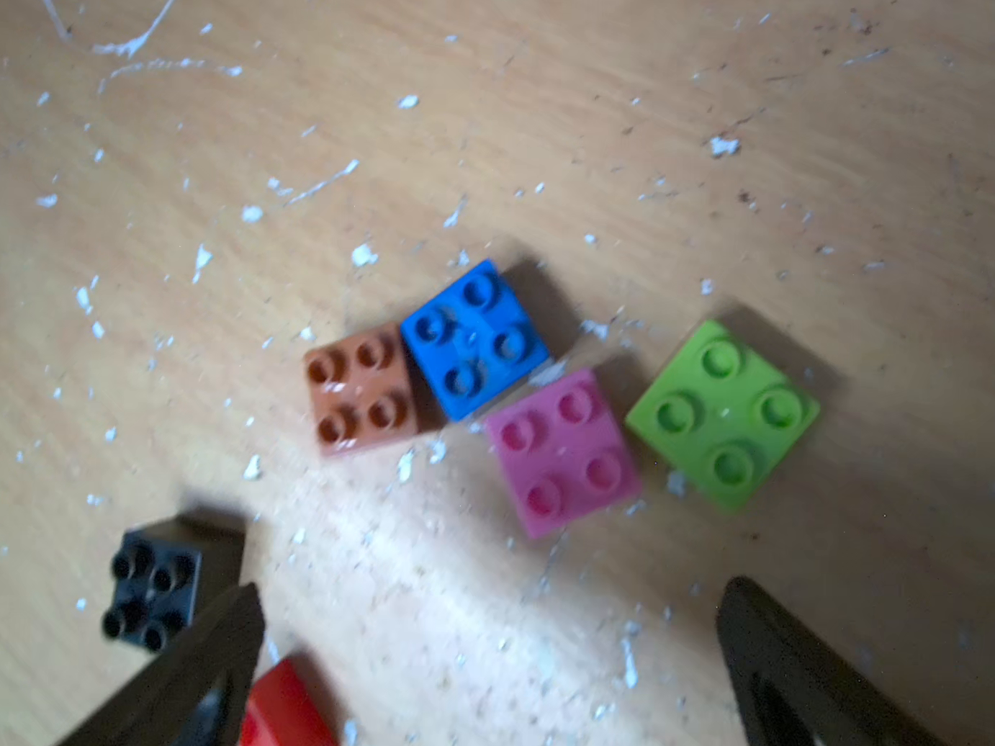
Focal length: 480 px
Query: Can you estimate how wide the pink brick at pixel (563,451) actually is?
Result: approximately 0.032m
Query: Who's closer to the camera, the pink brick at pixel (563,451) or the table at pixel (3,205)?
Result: the pink brick
